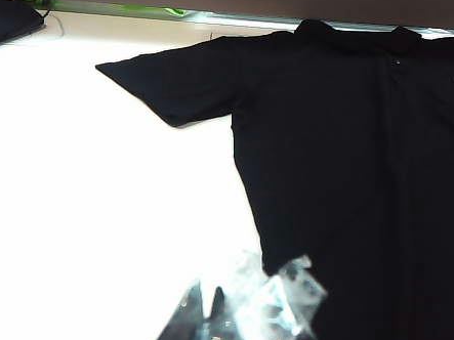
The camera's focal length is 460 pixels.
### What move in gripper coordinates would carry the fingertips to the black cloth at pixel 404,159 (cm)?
Shift 15 centimeters to the right, 16 centimeters down and 30 centimeters forward.

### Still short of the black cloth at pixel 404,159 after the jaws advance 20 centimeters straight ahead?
Yes

